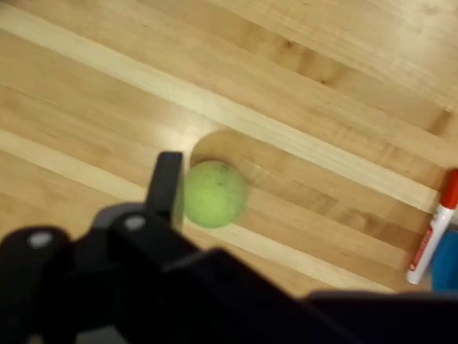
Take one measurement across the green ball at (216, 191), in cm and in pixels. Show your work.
Real span ≈ 6.4 cm
Endpoints: (216, 160), (216, 228)
Span in pixels = 228 - 160 = 68 px
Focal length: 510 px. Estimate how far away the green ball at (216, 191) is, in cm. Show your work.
Depth = focal length × real span / span in pixels = 510 × 6.4 / 68 = 48.0 cm
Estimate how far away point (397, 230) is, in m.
0.542
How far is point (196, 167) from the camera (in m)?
0.497
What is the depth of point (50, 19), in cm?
47.2
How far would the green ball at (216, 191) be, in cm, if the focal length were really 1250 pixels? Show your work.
Depth = focal length × real span / span in pixels = 1250 × 6.4 / 68 = 117.6 cm
